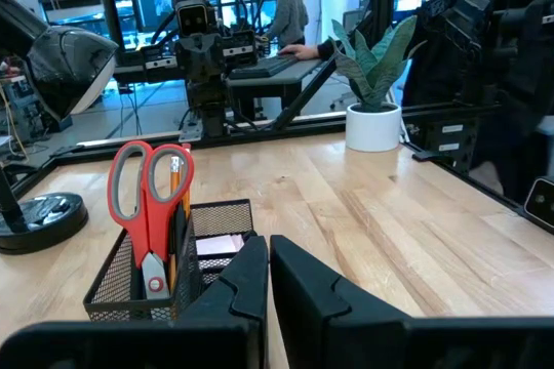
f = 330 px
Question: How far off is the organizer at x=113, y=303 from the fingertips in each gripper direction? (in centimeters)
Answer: left by 8.1, down by 7.5 and forward by 6.3

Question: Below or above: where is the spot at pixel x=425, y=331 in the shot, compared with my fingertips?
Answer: below

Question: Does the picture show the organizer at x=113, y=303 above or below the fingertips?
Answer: below

